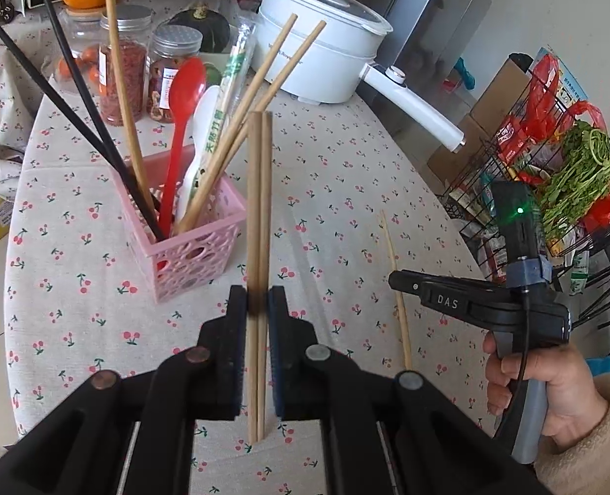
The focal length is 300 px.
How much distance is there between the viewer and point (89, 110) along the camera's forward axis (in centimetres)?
12.9

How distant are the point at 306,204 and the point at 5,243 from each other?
0.63m

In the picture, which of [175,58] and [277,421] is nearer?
[277,421]

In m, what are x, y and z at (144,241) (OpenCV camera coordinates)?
(-0.091, -0.002, 0.156)

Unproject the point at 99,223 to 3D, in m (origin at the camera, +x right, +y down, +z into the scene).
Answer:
(-0.194, -0.019, 0.240)

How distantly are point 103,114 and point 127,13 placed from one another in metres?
0.14

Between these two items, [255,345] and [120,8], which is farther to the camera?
[120,8]

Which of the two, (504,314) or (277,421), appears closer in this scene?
(504,314)

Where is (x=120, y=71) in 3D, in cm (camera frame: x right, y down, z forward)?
(-9.9, -9.7, 12.2)

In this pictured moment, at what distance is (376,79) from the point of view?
0.44 metres

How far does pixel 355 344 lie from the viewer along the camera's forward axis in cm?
29.0

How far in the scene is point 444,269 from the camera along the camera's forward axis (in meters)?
0.40

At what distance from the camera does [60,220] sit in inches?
8.68

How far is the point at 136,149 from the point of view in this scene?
160 mm

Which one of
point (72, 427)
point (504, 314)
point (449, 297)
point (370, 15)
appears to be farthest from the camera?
point (370, 15)

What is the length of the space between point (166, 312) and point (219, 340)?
0.573ft

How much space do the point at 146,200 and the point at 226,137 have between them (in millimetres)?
72

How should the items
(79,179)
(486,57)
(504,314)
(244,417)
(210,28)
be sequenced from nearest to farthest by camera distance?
(504,314) → (244,417) → (79,179) → (210,28) → (486,57)

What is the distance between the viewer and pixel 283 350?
0.08 meters

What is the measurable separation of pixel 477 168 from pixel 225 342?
676mm

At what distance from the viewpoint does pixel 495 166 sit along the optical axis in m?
0.51

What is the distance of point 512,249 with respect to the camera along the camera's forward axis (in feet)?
0.57

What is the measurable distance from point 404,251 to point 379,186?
110 millimetres
